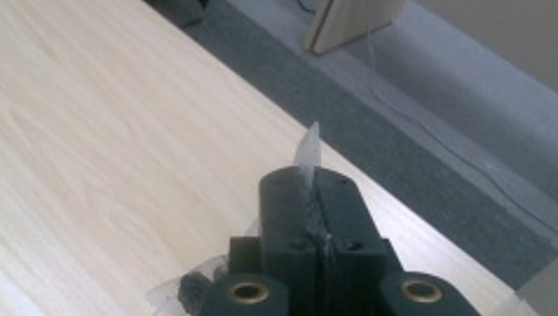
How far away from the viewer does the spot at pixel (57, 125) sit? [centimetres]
Somewhere near 31.9 cm.

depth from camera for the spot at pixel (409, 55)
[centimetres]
Approximately 185.9 cm.

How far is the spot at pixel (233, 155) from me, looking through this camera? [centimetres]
Depth: 34.9 cm.

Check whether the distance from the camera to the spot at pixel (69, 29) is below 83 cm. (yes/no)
Yes.

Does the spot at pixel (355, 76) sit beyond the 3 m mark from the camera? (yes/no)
No.

